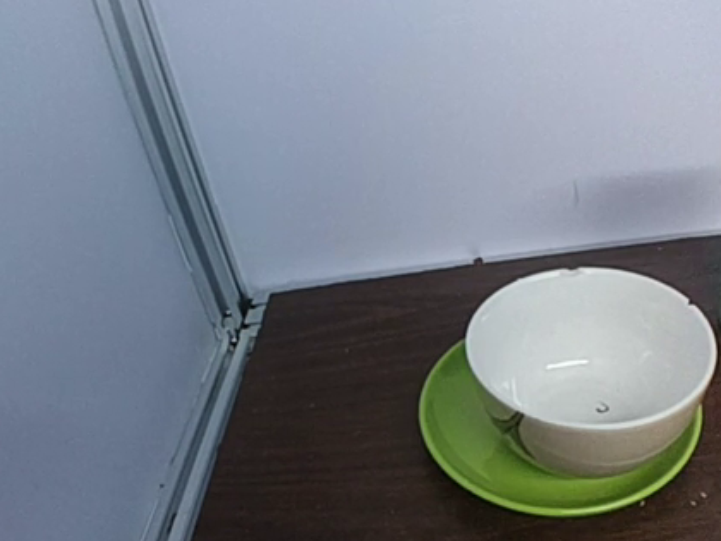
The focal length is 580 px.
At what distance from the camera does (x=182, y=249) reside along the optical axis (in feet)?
1.539

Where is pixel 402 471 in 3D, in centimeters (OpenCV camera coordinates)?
(2.3, 10.5, 28.9)

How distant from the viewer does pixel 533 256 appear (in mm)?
475

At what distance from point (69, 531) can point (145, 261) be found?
20.7 cm

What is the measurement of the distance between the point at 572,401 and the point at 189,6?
39.0cm

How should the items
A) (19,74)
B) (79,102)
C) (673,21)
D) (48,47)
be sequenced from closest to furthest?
1. (19,74)
2. (48,47)
3. (79,102)
4. (673,21)

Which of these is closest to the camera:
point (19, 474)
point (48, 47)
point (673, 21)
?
point (19, 474)

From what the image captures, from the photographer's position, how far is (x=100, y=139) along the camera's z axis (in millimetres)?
366

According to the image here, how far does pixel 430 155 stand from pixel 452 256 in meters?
0.092

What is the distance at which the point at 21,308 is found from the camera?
0.864 feet

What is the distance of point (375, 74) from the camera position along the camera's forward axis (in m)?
0.432

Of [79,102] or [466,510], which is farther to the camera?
[79,102]

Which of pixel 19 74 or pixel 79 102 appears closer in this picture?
pixel 19 74

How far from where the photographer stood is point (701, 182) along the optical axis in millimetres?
443

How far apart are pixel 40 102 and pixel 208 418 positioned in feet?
0.779

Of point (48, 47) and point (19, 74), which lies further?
point (48, 47)

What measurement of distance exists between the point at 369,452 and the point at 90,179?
0.248m

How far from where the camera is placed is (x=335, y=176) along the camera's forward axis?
47.3 centimetres

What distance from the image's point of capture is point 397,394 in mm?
344

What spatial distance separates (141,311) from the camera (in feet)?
1.273

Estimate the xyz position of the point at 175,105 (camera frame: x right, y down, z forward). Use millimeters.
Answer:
(-147, -136, 440)

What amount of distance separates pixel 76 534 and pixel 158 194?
27.3cm

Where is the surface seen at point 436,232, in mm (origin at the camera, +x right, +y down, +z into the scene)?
(65, -32, 488)
